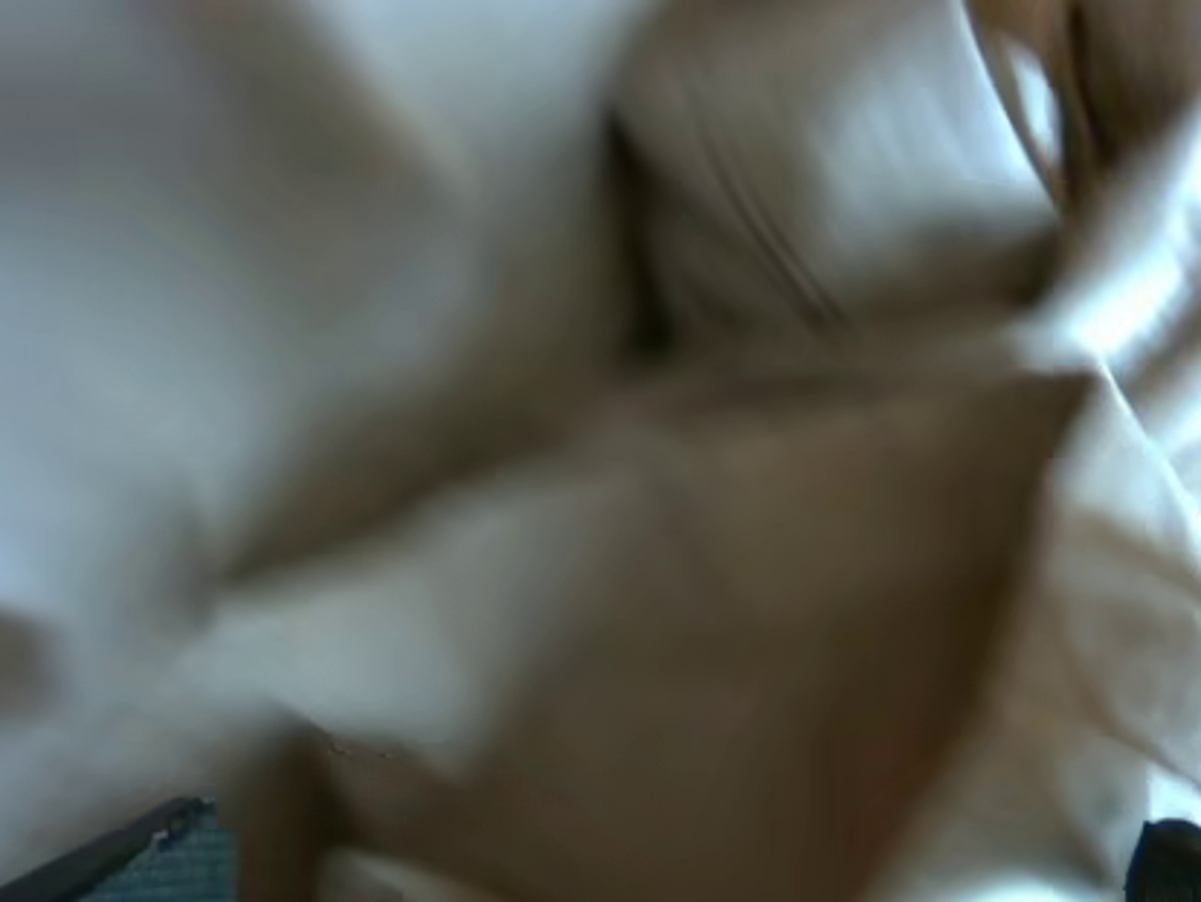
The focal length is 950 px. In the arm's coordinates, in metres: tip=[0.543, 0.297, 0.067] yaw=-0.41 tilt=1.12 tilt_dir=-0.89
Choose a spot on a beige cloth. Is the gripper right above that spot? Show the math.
Beige cloth: at (111, 398)
Where the gripper would land: (163, 566)
Gap right in the image ≈ 0.006 m (measured parallel to the ground, though from here the point appears left of the landing spot)
Gap up in the image ≈ 0.024 m
Image right, in the arm's axes = (cos(yaw), sin(yaw)) = (cos(-0.41), sin(-0.41)) = (0.917, -0.399)
Image up, in the arm's axes = (-sin(yaw), cos(yaw)) = (0.399, 0.917)
Move = gap right · image right + gap up · image up = 0.006 · (0.917, -0.399) + 0.024 · (0.399, 0.917) = (0.015, 0.020) m
Goal = tip + move = (0.543, 0.297) + (0.015, 0.020) = (0.558, 0.317) m
Distance to move = √(0.015² + 0.020²) = 0.025 m
Lined up (within 0.02 m)? 0.025 ≥ 0.02, so no
